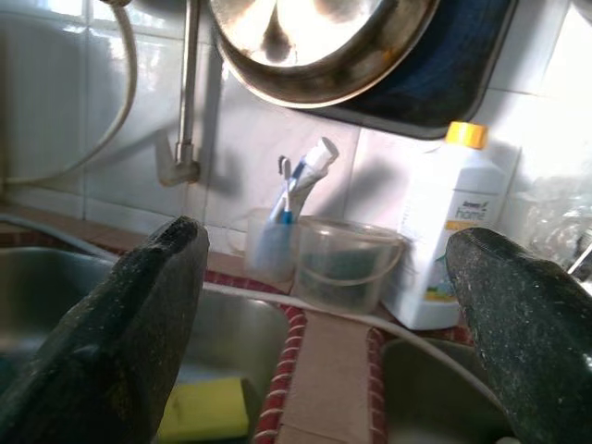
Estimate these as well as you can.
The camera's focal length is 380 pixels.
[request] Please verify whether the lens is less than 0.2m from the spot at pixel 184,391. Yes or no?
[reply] no
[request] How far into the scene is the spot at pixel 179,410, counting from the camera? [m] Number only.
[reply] 0.420
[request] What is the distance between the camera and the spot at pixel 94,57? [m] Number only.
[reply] 0.502
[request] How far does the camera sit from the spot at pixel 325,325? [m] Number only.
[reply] 0.396
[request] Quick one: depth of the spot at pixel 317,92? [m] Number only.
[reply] 0.411
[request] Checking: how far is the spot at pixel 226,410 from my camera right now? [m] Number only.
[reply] 0.427
